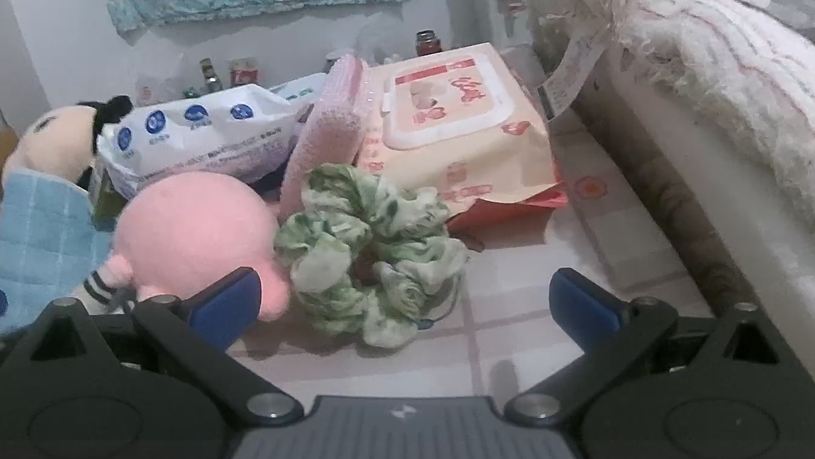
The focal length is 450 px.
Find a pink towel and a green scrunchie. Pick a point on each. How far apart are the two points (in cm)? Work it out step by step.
Pink towel: pixel (331, 134), depth ~ 22.5 cm
Green scrunchie: pixel (372, 255), depth ~ 21.4 cm
Gap across the image ~ 6.3 cm
Depth gap = 22.5 - 21.4 = 1.1 cm
Total distance = sqrt(gap across the image**2 + depth gap**2) = sqrt(6.3**2 + 1.1**2) = 6.4 cm
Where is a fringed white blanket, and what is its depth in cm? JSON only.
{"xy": [729, 86], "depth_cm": 14.1}
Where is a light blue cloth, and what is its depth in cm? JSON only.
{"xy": [43, 232], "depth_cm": 25.1}
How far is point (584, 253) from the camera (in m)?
0.22
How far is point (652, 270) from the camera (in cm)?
19.5
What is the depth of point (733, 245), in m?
0.14
